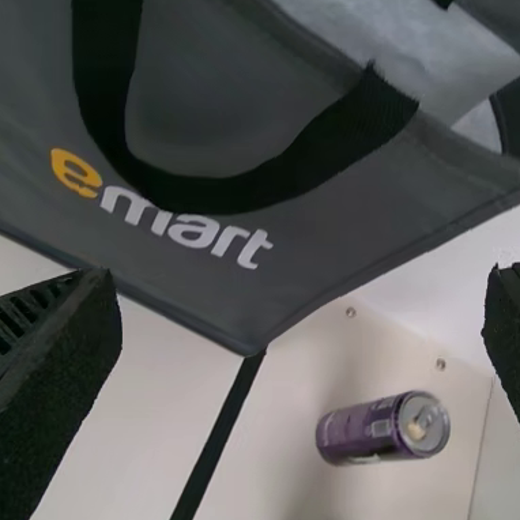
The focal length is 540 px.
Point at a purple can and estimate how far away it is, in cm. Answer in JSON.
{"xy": [404, 426], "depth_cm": 44.9}
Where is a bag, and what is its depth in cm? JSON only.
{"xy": [206, 109], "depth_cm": 25.8}
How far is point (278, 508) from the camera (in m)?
0.52
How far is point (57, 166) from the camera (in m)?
0.34
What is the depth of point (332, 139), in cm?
25.2
